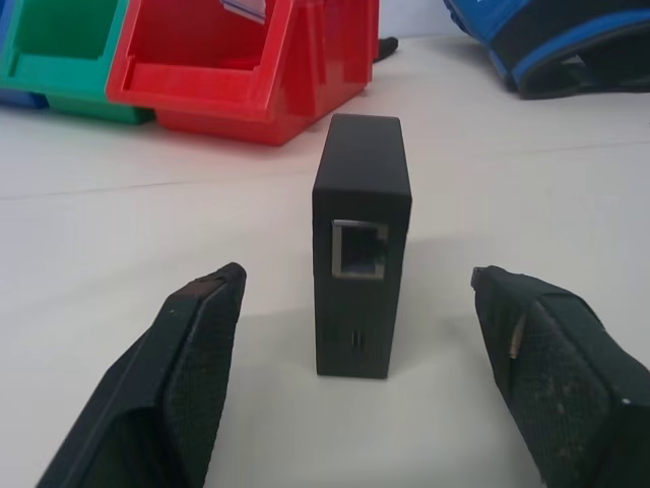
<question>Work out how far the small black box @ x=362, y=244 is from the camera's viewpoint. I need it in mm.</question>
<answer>About 84mm from the camera.</answer>
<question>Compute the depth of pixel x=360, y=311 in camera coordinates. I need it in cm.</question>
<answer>Maybe 9.4cm.</answer>
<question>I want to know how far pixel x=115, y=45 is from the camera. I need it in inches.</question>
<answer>Roughly 10.7in from the viewpoint.</answer>
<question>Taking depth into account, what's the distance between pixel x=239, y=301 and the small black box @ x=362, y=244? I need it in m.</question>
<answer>I'd say 0.038m.</answer>
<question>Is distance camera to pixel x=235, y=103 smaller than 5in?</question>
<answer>no</answer>
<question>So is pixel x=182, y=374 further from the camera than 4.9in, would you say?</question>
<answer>no</answer>
